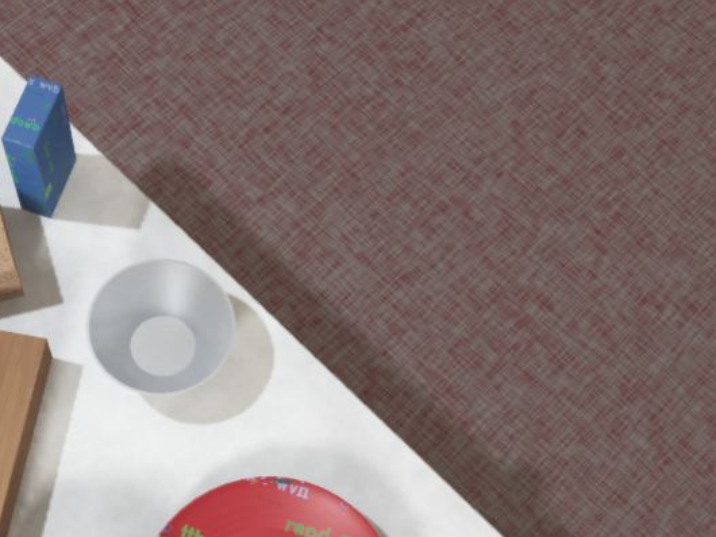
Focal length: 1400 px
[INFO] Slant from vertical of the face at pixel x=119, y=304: 33°
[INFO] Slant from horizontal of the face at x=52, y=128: 90°
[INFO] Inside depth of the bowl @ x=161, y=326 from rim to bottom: 47 mm
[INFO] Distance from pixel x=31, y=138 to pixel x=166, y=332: 195 mm
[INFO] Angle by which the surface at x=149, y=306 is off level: 56°
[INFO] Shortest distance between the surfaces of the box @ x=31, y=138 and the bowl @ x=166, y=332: 91 mm
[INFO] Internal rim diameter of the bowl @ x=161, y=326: 113 mm
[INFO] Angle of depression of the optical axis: 66°
